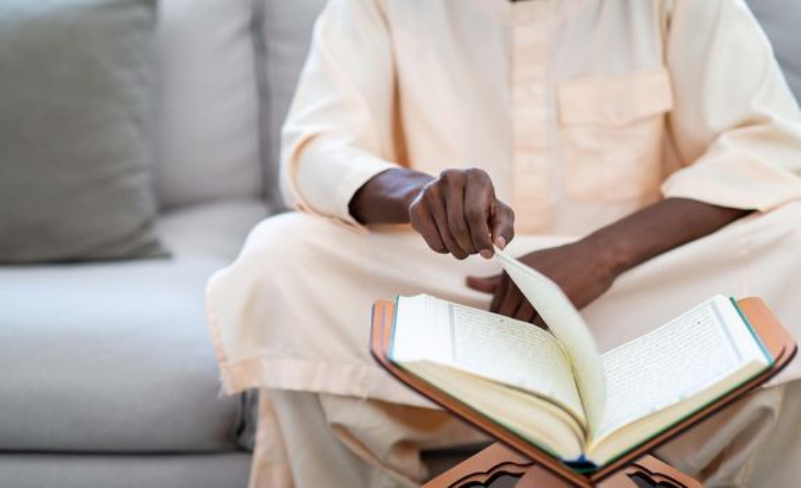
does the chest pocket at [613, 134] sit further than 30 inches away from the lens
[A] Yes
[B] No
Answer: [A] Yes
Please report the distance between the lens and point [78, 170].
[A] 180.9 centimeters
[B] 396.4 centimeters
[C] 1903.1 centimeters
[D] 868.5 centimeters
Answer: [A] 180.9 centimeters
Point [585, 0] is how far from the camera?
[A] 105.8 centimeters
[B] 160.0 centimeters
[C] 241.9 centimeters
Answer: [B] 160.0 centimeters
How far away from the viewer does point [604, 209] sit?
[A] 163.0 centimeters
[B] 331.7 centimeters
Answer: [A] 163.0 centimeters
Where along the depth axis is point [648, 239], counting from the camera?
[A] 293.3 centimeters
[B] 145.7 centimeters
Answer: [B] 145.7 centimeters
